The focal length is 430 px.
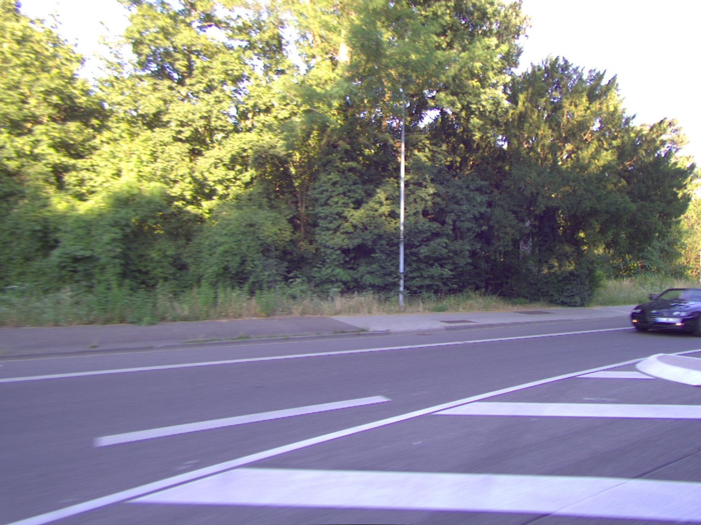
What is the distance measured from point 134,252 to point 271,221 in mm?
4869

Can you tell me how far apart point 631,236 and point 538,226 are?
211 inches

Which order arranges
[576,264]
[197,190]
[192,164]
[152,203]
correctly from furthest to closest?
1. [576,264]
2. [197,190]
3. [192,164]
4. [152,203]

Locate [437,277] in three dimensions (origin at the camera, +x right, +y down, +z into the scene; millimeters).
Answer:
(3653, 601, 17915)

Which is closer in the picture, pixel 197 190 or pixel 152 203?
pixel 152 203

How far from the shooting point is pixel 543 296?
20.8 meters

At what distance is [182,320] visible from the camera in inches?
479

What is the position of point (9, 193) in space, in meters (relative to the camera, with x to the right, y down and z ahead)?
(-10.68, -2.08, 13.86)

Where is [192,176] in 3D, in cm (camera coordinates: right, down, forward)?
(-613, -321, 1699)

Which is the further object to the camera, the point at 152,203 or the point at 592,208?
the point at 592,208

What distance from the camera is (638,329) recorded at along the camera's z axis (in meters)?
12.1

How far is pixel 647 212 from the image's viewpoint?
1952 centimetres

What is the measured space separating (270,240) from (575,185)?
12071 mm

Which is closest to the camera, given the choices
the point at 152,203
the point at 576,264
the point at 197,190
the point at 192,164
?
the point at 152,203

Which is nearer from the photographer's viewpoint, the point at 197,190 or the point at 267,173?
the point at 197,190

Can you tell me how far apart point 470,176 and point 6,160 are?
19.6m

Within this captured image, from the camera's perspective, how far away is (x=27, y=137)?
53.2 ft

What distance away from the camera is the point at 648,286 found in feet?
94.2

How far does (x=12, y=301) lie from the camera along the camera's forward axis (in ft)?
37.6

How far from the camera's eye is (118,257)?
13.0 m

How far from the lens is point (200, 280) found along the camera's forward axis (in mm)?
12687

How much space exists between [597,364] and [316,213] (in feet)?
48.1

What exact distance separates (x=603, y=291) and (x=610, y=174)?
9.22 meters
